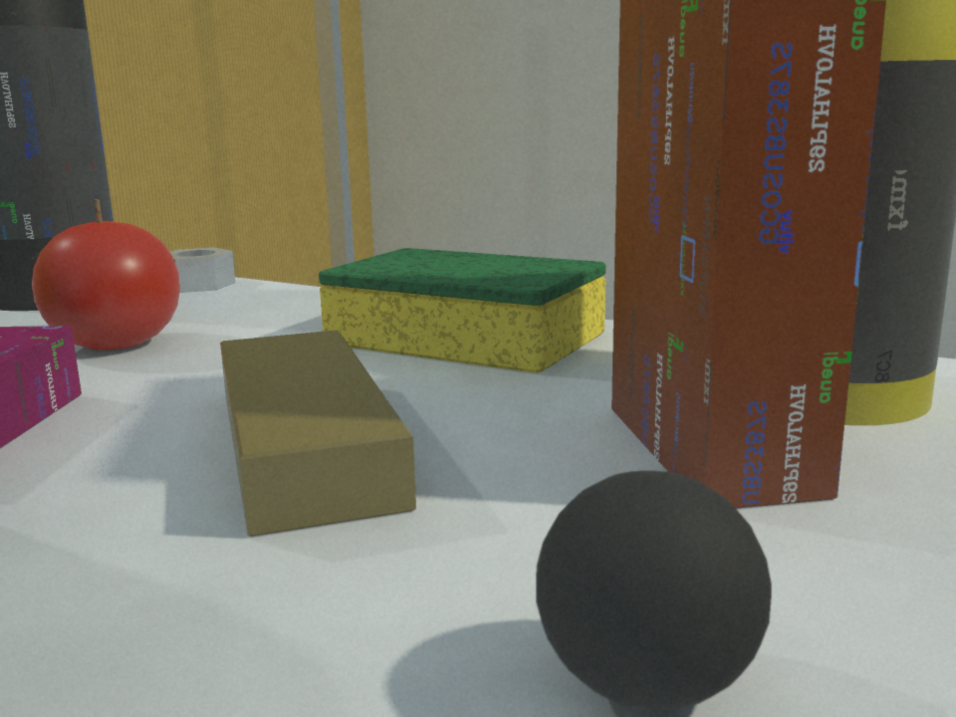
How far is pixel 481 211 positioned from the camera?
4.290 meters

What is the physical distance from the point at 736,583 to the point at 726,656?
0.040ft

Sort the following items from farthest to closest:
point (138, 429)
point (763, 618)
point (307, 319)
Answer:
point (307, 319) > point (138, 429) > point (763, 618)

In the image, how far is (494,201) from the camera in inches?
166.71

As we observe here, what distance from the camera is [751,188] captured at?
220 millimetres

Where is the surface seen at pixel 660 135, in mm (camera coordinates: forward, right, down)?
(256, 52, -63)

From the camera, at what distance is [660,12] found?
25.0 centimetres

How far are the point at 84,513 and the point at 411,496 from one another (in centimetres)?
9.2

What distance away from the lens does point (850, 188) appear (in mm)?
224

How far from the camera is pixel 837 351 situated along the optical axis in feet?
0.774

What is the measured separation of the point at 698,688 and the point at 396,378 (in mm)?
231

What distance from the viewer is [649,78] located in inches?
10.31

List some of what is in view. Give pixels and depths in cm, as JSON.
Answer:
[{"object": "sponge", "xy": [466, 306], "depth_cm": 37.4}, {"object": "nut", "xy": [204, 269], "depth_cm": 54.1}]

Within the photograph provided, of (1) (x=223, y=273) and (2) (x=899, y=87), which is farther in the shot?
(1) (x=223, y=273)

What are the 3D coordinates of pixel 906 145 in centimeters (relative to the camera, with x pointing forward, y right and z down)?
(27.7, 13.2, -6.6)

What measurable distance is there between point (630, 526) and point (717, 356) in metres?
0.092

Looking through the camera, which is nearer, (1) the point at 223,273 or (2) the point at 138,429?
(2) the point at 138,429

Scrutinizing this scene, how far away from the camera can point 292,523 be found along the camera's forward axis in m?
0.237
